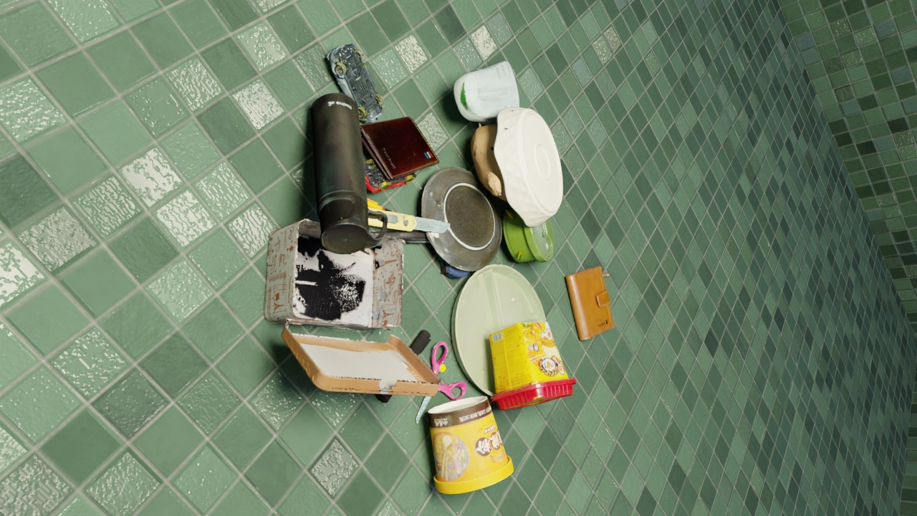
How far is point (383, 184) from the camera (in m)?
0.993
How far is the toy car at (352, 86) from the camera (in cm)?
99.6
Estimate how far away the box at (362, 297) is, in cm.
85.8
